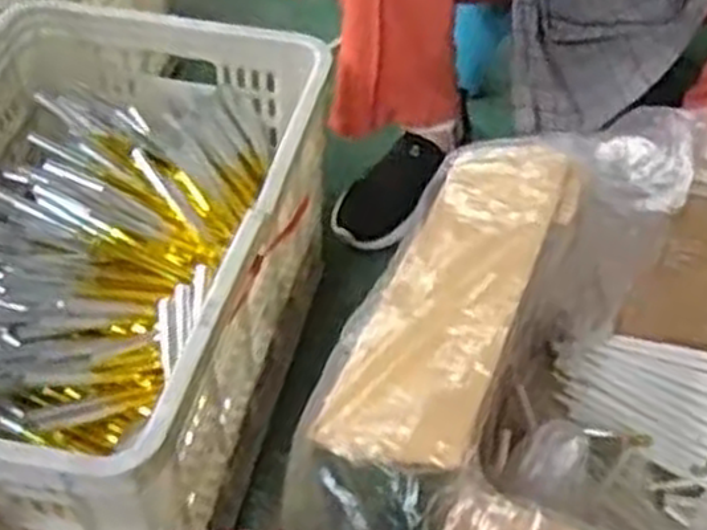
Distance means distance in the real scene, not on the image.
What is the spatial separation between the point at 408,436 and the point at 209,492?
28.0cm

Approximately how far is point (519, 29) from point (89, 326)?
0.600m

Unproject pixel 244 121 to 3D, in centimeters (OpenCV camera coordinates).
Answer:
(-12.0, -15.8, 105.8)

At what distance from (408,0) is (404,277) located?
14.01 inches

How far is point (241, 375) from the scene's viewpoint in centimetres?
87.5

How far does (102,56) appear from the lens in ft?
3.537

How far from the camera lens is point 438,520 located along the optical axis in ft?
2.066

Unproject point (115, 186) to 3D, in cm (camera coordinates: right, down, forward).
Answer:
(-25.5, -8.5, 103.2)

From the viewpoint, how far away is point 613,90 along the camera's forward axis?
1159mm

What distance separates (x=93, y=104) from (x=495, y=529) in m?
0.673

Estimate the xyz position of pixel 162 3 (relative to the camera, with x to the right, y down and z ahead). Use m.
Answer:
(-0.275, -0.376, 1.379)

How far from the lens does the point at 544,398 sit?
1.011 meters

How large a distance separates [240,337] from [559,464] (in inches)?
11.40

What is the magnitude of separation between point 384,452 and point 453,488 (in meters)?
0.051

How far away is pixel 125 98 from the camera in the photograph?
1.082 m

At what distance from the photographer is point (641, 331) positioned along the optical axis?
1.031 metres

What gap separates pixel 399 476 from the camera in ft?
2.055

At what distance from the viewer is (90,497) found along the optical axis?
682mm
